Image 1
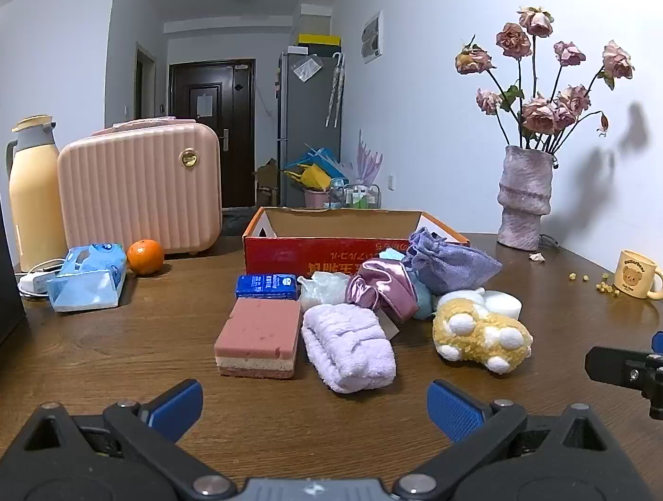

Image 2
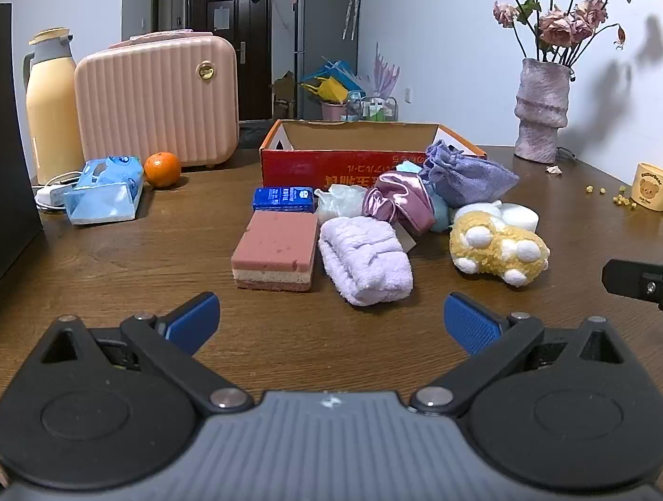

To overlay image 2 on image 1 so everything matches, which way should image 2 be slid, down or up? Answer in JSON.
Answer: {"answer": "down"}
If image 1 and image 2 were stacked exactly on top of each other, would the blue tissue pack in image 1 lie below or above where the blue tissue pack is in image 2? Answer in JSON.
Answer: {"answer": "below"}
